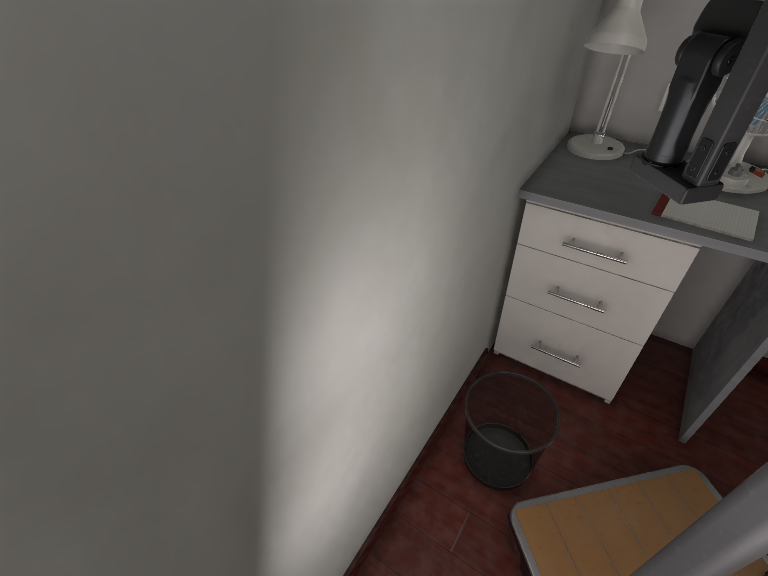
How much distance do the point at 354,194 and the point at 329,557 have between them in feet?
2.705

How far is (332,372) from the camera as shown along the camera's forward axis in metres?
0.626

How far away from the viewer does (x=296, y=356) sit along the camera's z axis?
20.84 inches

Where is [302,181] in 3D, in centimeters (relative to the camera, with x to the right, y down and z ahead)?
(-8.3, -10.9, 42.5)

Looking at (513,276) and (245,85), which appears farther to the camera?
(513,276)

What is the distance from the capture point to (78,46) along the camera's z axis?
234mm

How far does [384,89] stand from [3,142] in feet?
1.206

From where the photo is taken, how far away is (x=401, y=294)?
0.741 m

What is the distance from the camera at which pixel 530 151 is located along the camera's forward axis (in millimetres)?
1137

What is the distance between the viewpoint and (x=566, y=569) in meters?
1.004

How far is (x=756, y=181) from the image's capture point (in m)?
1.117

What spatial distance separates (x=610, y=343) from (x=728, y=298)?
552mm

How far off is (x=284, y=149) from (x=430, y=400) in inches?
36.87

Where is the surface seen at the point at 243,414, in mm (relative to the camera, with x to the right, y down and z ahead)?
(-162, 146, 480)

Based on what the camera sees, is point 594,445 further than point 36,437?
Yes

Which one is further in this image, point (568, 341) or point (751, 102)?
point (568, 341)

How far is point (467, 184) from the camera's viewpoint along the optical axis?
0.823 m

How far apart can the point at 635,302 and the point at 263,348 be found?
1126mm

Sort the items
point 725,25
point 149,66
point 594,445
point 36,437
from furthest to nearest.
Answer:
point 594,445, point 725,25, point 36,437, point 149,66

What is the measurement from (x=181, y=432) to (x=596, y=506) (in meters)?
1.126

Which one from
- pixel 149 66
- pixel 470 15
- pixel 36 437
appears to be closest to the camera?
pixel 149 66

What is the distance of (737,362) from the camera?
1166mm

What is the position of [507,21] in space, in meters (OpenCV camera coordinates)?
(0.210, -0.454, 0.709)
